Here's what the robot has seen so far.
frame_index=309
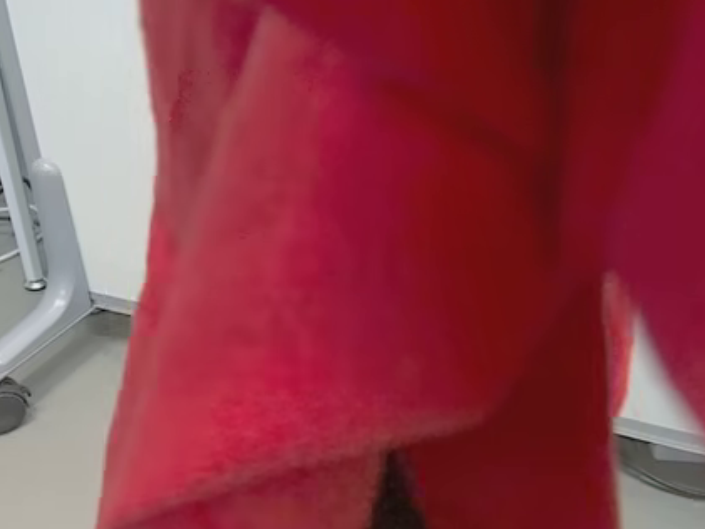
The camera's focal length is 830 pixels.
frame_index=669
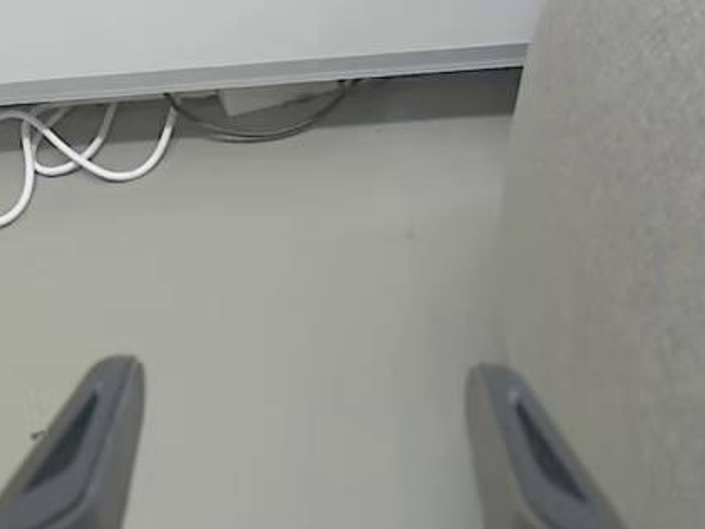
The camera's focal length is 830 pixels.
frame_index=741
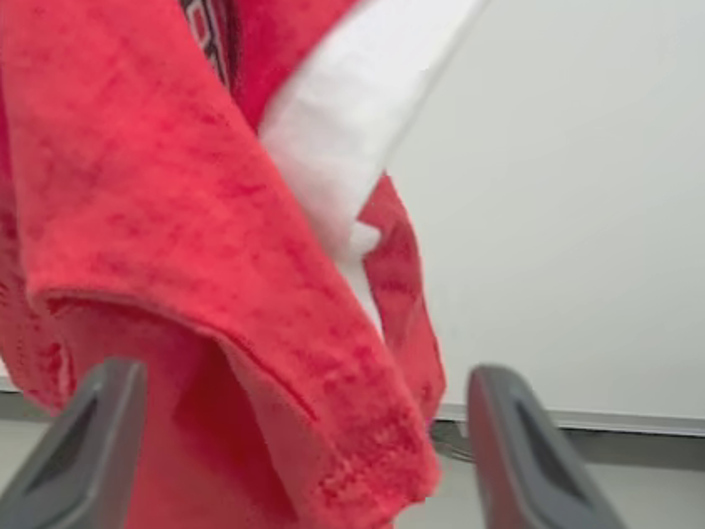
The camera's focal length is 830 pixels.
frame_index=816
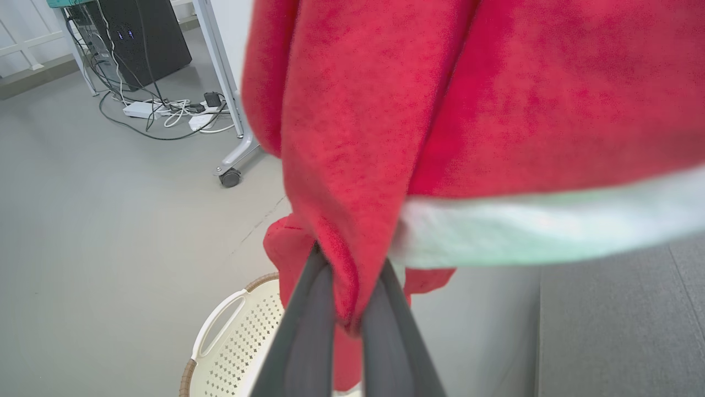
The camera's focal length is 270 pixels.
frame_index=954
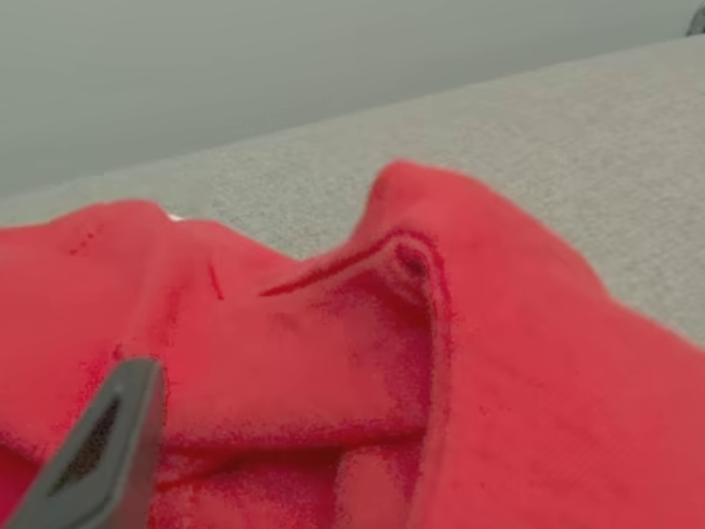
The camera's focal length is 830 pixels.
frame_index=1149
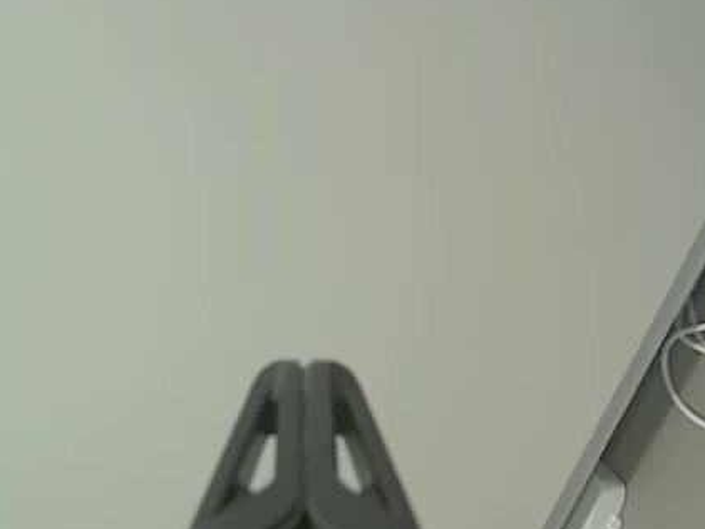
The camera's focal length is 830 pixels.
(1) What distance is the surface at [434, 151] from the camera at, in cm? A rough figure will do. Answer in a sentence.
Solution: I'd say 73 centimeters.
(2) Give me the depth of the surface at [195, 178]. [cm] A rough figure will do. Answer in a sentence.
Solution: The depth is 72 centimeters.
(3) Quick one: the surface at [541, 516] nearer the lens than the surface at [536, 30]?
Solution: Nope.
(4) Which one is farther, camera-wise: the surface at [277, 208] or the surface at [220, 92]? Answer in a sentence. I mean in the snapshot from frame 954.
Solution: The farther one is the surface at [220, 92].
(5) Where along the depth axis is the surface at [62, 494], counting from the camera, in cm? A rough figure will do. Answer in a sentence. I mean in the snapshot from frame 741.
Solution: It's about 8 centimeters away.
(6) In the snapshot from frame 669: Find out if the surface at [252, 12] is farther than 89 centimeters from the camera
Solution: Nope.
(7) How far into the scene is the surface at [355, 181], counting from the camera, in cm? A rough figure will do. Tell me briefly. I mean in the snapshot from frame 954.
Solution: Roughly 33 centimeters from the viewpoint.
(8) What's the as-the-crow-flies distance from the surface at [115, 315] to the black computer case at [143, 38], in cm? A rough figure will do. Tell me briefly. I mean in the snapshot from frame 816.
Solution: Somewhere around 156 centimeters.
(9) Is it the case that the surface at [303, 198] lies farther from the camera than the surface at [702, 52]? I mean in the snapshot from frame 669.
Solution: Yep.
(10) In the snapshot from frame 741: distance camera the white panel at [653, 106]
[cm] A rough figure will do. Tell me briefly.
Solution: Approximately 67 centimeters.
